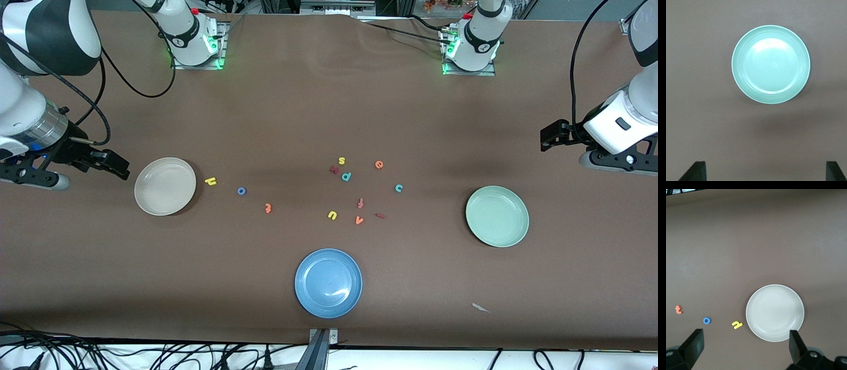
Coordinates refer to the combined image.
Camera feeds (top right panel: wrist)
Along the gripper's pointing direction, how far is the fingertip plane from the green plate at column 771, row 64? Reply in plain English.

In the gripper's forward direction, the gap from the tips to the green plate at column 771, row 64 measures 0.370 m.

